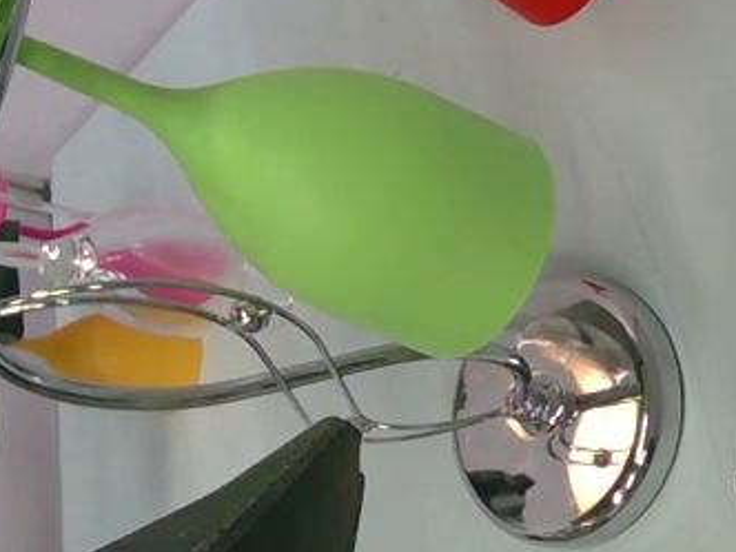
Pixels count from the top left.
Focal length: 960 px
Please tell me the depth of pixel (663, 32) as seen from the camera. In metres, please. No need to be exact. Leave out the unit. 0.51
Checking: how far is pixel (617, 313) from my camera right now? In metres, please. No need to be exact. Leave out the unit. 0.48
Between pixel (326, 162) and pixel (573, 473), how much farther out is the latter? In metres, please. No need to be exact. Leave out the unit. 0.20
